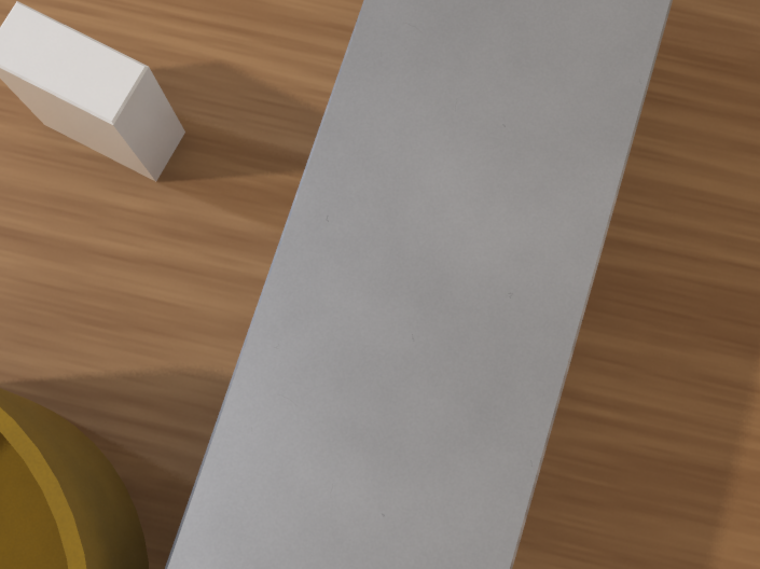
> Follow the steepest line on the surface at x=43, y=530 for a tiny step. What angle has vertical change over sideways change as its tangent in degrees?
~0°.
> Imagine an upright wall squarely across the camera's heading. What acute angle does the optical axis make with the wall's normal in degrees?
~79°.
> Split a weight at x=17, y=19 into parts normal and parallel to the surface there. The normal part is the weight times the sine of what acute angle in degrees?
~90°.
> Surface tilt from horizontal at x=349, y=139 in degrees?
~0°.
